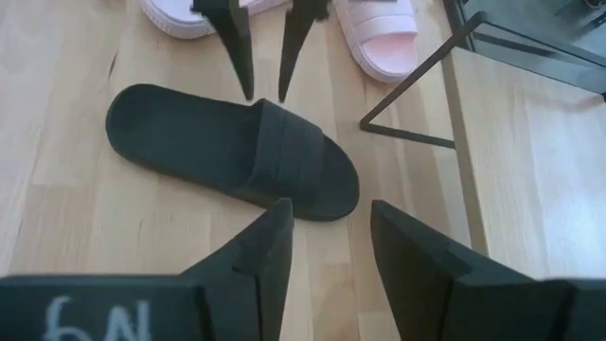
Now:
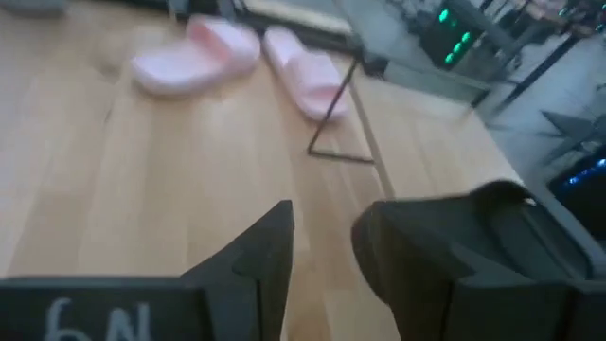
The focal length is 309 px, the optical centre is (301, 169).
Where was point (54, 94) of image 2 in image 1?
[39, 29]
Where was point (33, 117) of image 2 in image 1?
[15, 66]
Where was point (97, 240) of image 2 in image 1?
[102, 244]
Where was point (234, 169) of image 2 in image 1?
hidden
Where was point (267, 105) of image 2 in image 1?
[313, 52]
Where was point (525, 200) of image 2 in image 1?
out of view
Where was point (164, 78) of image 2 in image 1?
[182, 12]
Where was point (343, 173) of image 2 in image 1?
[397, 155]
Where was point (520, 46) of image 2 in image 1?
out of view
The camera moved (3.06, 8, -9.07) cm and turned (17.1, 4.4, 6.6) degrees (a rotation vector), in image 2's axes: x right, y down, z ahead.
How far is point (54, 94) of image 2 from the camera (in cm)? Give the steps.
In image 1: (39, 29)
Lens distortion: small
With the camera's turn undone = (39, 29) rotated by (-17.1, -4.4, -6.6) degrees = (8, 155)
Shift in y = 155 - 94 = 61 px
Pixels from centre = 155 - 169 = -14 px
Depth = (focal length · move down - pixels from centre · move ahead) / shift = (309 · 8 - (-14) · (-9.07)) / 61 = (2472 - 126.98) / 61 = 2345.02 / 61 = 38.4 cm
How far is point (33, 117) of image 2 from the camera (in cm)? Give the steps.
In image 1: (15, 66)
Lens distortion: small
With the camera's turn undone = (15, 66) rotated by (-17.1, -4.4, -6.6) degrees = (-25, 193)
Shift in y = 193 - 117 = 76 px
Pixels from centre = 193 - 169 = 24 px
Depth = (focal length · move down - pixels from centre · move ahead) / shift = (309 · 8 - 24 · (-9.07)) / 76 = (2472 - (-217.68)) / 76 = 2689.68 / 76 = 35.4 cm
